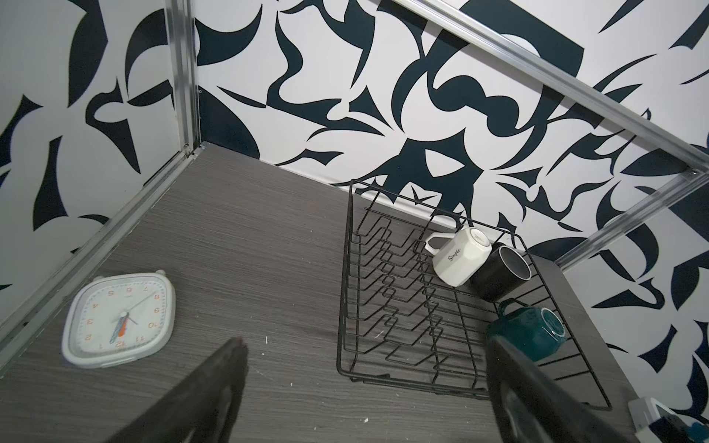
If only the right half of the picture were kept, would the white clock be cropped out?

yes

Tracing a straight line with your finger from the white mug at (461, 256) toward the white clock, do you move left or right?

left

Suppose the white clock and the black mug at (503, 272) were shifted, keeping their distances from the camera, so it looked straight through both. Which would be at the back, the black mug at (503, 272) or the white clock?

the black mug

